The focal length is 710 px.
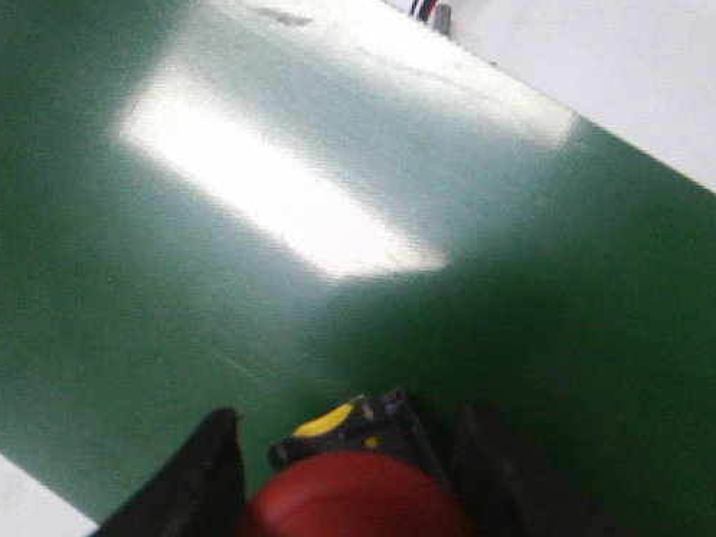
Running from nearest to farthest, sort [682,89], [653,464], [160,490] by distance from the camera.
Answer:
[160,490], [653,464], [682,89]

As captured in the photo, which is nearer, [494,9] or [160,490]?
[160,490]

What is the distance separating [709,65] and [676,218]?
0.323 feet

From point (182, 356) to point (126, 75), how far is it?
0.237 feet

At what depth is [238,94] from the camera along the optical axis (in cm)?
17.7

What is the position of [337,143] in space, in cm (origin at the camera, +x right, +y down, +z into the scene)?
(-0.5, -3.1, 17.5)

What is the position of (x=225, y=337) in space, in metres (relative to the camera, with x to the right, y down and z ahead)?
(-0.033, 0.017, 0.175)

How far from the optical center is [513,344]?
170 millimetres

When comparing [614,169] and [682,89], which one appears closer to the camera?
[614,169]

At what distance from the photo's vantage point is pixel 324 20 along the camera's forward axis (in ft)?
0.579

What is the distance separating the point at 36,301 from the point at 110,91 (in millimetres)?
56

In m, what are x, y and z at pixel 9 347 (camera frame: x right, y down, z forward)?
(-0.088, 0.020, 0.179)

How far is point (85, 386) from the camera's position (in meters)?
0.177

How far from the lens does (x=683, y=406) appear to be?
0.547 ft

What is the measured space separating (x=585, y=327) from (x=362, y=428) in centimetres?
7.2

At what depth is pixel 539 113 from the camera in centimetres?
17.1

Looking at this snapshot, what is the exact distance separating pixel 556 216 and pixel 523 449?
86 mm

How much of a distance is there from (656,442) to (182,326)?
116 mm

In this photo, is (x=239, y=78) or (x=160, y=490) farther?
(x=239, y=78)

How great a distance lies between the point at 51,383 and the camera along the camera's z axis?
0.584 ft

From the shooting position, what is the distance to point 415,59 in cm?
17.4

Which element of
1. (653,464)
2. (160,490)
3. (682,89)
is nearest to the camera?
(160,490)

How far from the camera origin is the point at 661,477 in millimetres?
166
